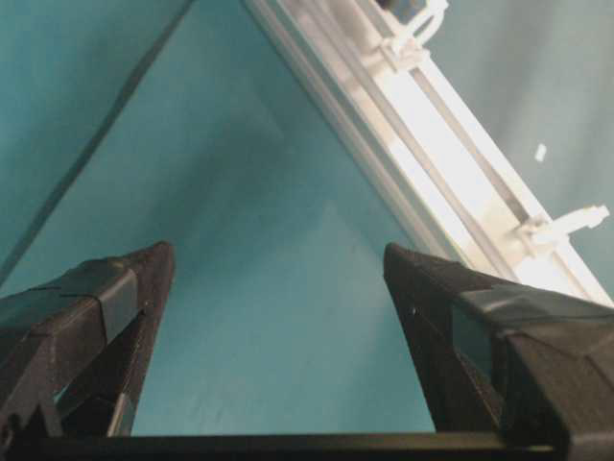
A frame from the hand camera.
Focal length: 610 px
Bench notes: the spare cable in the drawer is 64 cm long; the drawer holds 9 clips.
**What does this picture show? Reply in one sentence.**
A dark two-fingered gripper is open above a teal surface, with a long pale grooved strip carrying white ties running diagonally across the upper right.

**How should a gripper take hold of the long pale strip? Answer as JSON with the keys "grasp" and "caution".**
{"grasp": "close the fingers across the strip's narrow width, on a stretch between the ties", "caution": "avoid catching the white ties, and check whether the strip is fixed down before lifting"}

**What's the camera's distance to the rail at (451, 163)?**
31.1 cm

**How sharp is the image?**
It is rather soft, with little fine detail.

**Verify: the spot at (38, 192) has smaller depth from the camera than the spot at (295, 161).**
Yes

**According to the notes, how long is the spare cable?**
64 cm

